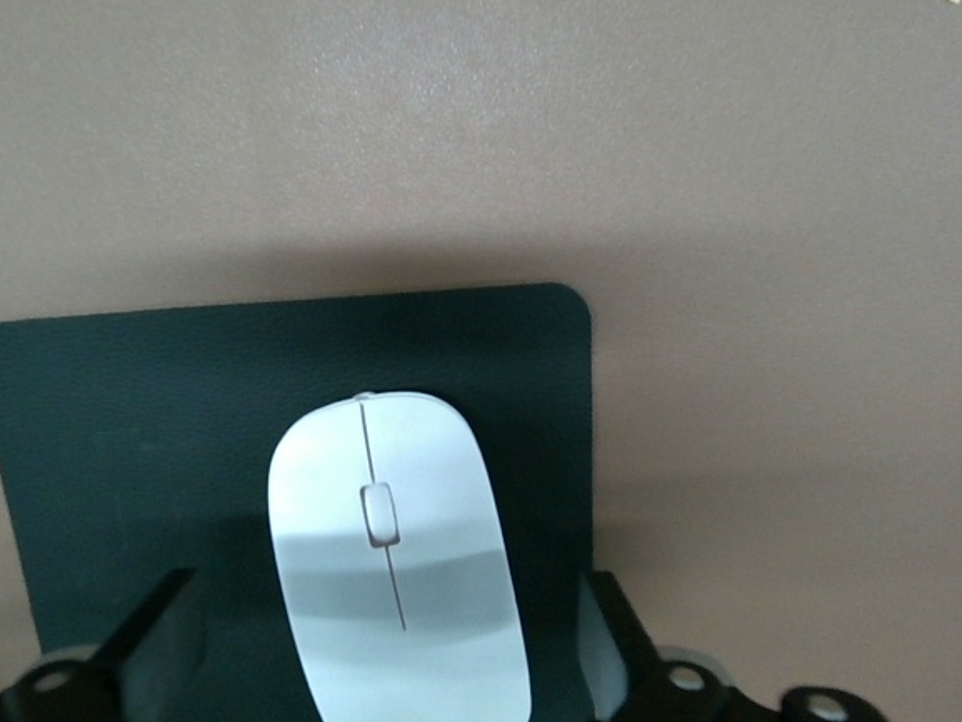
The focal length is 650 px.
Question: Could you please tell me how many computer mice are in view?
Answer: One mouse

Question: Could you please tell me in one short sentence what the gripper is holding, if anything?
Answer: The gripper does not appear to be holding anything, as its jaws are open.

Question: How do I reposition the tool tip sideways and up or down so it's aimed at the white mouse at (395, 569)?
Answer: Right by 0.001m, up by 0.005m

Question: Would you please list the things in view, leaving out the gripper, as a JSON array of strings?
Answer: ["white computer mouse", "dark mouse pad", "beige surface"]

